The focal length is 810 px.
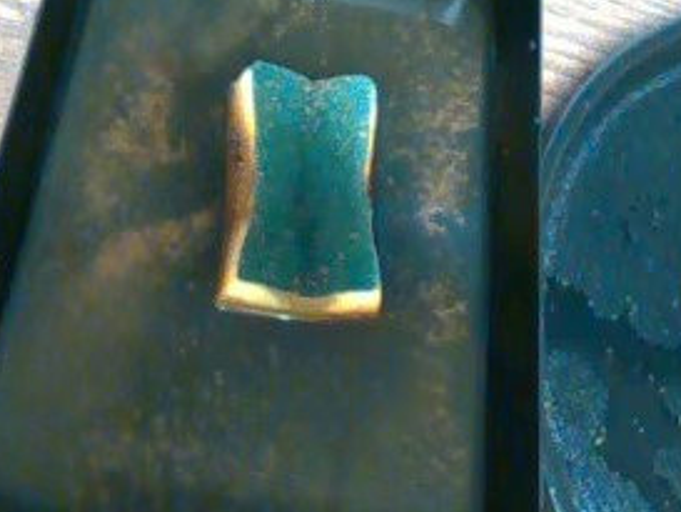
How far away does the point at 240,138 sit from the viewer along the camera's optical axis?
0.980 ft

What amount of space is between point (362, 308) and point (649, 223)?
14.2 cm

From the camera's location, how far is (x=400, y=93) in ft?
1.119

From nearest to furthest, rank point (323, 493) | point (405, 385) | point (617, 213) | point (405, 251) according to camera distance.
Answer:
1. point (323, 493)
2. point (405, 385)
3. point (405, 251)
4. point (617, 213)

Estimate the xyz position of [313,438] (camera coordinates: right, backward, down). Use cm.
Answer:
(-1.0, -27.9, 6.3)

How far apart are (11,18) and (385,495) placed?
233 mm

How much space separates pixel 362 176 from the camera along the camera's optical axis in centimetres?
29.1

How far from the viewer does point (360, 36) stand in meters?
0.348

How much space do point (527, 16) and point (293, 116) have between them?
4.38 inches

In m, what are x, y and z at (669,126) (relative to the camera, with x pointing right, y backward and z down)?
(0.146, -0.365, -0.057)

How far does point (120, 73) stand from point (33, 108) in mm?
46

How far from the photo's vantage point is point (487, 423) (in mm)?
293

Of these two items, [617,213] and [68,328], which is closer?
[68,328]

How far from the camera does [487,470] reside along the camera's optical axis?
286 millimetres

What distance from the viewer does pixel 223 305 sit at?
28.9 cm

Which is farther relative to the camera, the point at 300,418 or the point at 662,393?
the point at 662,393

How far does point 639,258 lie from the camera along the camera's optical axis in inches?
13.24

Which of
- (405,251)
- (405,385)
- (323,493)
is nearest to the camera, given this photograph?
(323,493)

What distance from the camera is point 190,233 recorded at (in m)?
0.298

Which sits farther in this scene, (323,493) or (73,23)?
(73,23)

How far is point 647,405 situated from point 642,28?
7.30 inches

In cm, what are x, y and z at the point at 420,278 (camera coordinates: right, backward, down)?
(3.0, -31.1, 0.9)

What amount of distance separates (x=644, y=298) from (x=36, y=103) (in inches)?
9.62
